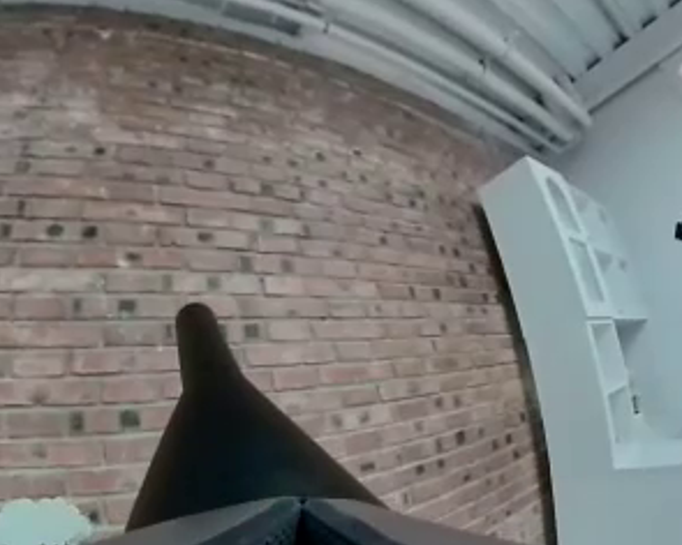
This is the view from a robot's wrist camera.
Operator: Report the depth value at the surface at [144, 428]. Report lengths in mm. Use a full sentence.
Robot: In camera coordinates, the surface at [144, 428] has a depth of 563 mm.
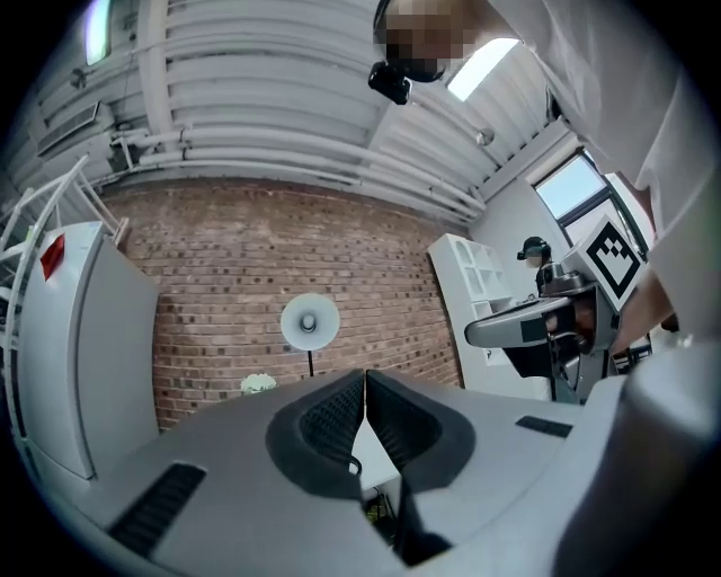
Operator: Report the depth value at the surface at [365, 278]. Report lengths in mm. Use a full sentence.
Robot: In camera coordinates, the surface at [365, 278] has a depth of 1256 mm.
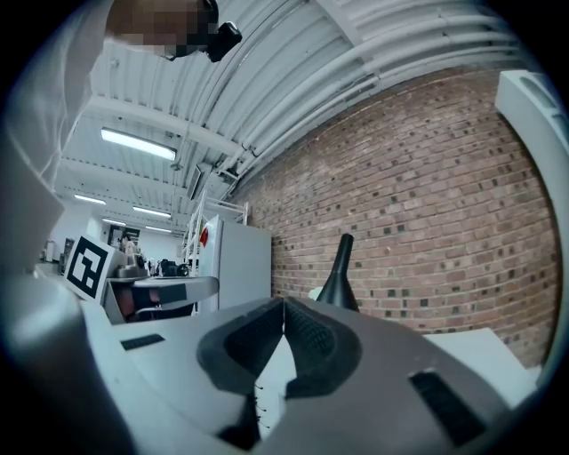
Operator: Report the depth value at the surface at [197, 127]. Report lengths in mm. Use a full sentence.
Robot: In camera coordinates, the surface at [197, 127] has a depth of 1302 mm.
